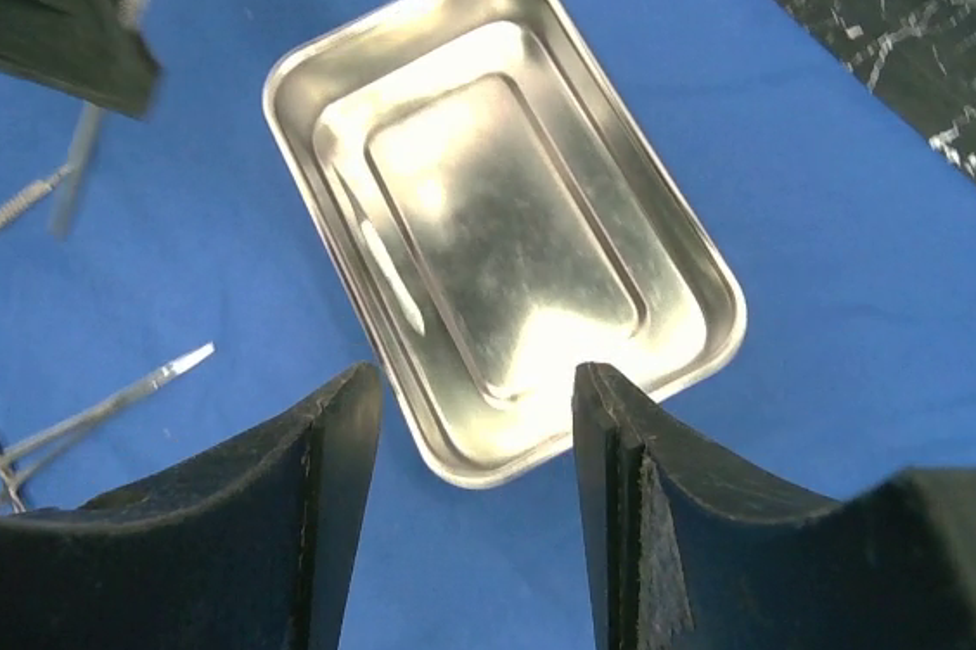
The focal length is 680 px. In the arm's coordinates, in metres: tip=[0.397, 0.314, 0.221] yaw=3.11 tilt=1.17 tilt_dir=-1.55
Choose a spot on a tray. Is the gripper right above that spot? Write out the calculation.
Tray: pixel (507, 230)
Spot straight below the gripper: (531, 441)
Error right in the image ≈ -0.010 m
Error up in the image ≈ 0.110 m
Image right, in the arm's axes = (cos(yaw), sin(yaw)) = (cos(3.11), sin(3.11)) = (-1.000, 0.032)
Image up, in the arm's axes = (-sin(yaw), cos(yaw)) = (-0.032, -1.000)
Move = error right × image right + error up × image up = -0.010 × (-1.000, 0.032) + 0.110 × (-0.032, -1.000) = (0.006, -0.110) m
Goal = tip + move = (0.397, 0.314) + (0.006, -0.110) = (0.403, 0.204) m
Length of the move = √(0.006² + (-0.110)²) = 0.110 m
Lined up (within 0.02 m)? 0.110 ≥ 0.02, so no
